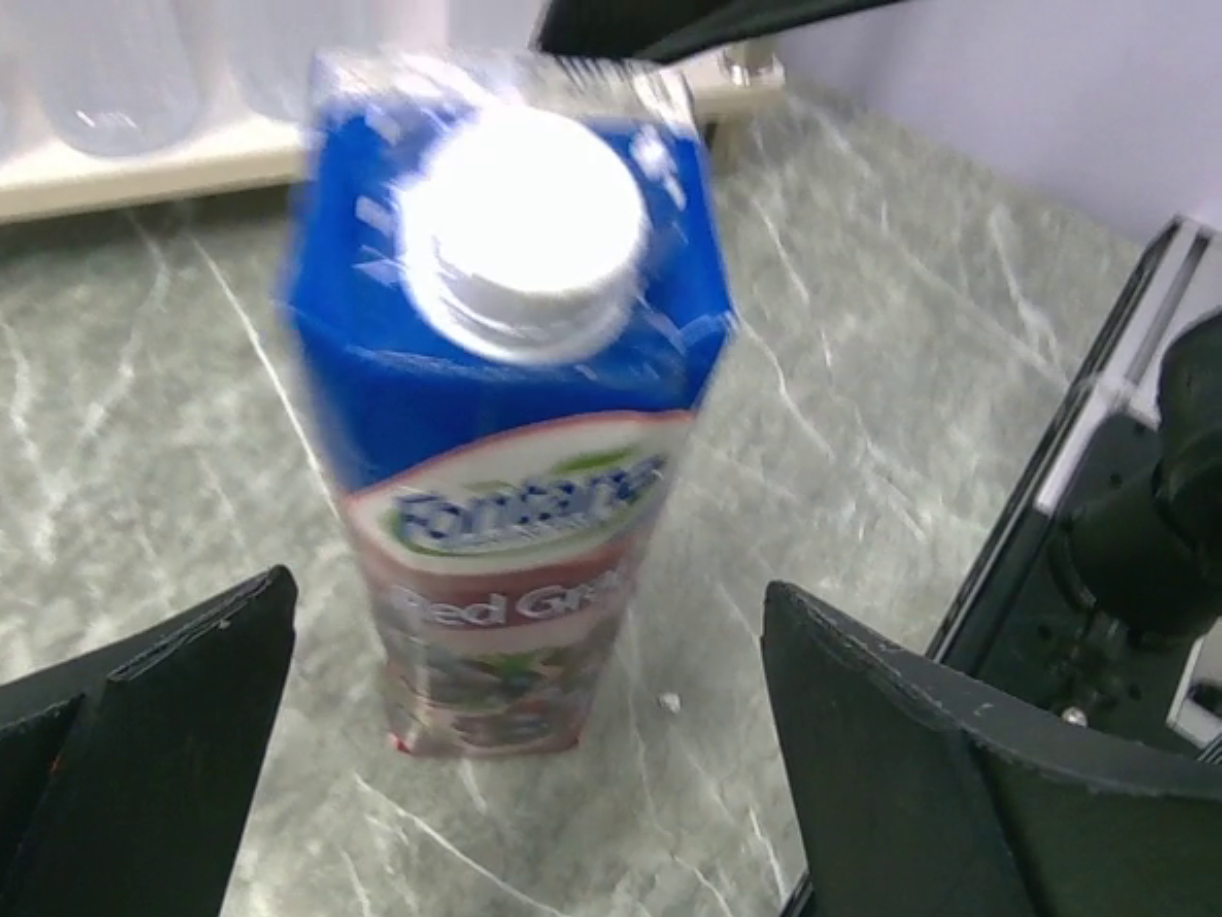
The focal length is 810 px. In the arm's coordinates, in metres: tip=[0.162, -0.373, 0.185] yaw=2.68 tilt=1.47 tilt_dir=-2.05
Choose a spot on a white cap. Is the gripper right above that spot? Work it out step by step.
White cap: pixel (524, 215)
Where the gripper would land: (489, 806)
Gap right in the image ≈ -0.006 m (measured parallel to the ground, though from here the point appears right of the landing spot)
Gap up in the image ≈ 0.019 m
Image right, in the arm's axes = (cos(yaw), sin(yaw)) = (cos(2.68), sin(2.68)) = (-0.895, 0.445)
Image up, in the arm's axes = (-sin(yaw), cos(yaw)) = (-0.445, -0.895)
Move = gap right · image right + gap up · image up = -0.006 · (-0.895, 0.445) + 0.019 · (-0.445, -0.895) = (-0.003, -0.020) m
New position = tip + move = (0.162, -0.373) + (-0.003, -0.020) = (0.159, -0.393) m
Distance to move = √((-0.003)² + (-0.020)²) = 0.02022 m
Lined up (within 0.02 m)? 0.02022 ≥ 0.02, so no
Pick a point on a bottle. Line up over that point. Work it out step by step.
Bottle: pixel (112, 73)
Where the gripper would land: (489, 806)
Gap right in the image ≈ -0.173 m
Gap up in the image ≈ 0.255 m
Image right, in the arm's axes = (cos(yaw), sin(yaw)) = (cos(2.68), sin(2.68)) = (-0.895, 0.445)
Image up, in the arm's axes = (-sin(yaw), cos(yaw)) = (-0.445, -0.895)
Move = gap right · image right + gap up · image up = -0.173 · (-0.895, 0.445) + 0.255 · (-0.445, -0.895) = (0.041, -0.305) m
New position = tip + move = (0.162, -0.373) + (0.041, -0.305) = (0.203, -0.678) m
Distance to move = √(0.041² + (-0.305)²) = 0.308 m
Lined up before the move (within 0.02 m)? 0.308 ≥ 0.02, so no
